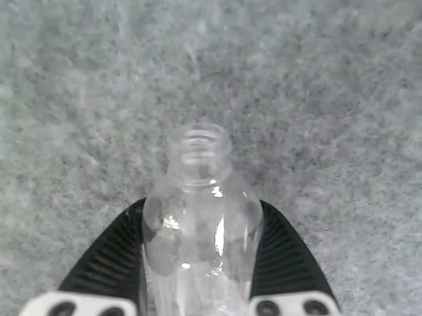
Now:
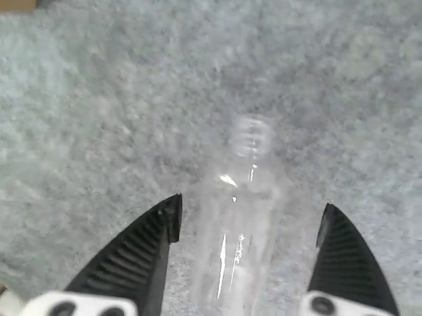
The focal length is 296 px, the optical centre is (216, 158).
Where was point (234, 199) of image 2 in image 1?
moved
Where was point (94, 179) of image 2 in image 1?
[70, 228]
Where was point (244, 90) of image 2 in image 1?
[235, 78]
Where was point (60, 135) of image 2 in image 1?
[16, 182]
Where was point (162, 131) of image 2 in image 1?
[139, 153]
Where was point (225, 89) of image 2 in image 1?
[209, 82]
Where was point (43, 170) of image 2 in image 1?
[9, 227]
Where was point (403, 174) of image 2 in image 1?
out of view
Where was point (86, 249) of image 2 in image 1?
hidden
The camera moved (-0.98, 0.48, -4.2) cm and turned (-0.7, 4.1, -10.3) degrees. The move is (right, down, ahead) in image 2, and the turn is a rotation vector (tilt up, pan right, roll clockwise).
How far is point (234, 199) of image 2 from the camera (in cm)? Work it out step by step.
In image 1: it moved, so can't triangulate
Estimated depth ≈ 17.9 cm
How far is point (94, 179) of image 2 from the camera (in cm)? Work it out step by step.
In image 1: (70, 228)
Lens distortion: small
With the camera's turn undone = (70, 228) rotated by (0.7, -4.1, 10.3) degrees = (33, 197)
Parallax in x = 33 − 94 = -61 px
Pixels from centre = 33 − 216 = -183 px
Depth = (focal length × move right − pixels from centre × move ahead) ÷ parallax = (296 × (-0.98) − (-183) × (-4.2)) ÷ (-61) = (-290.08 − 768.6) ÷ (-61) = -1058.68 ÷ (-61) = 17.4 cm
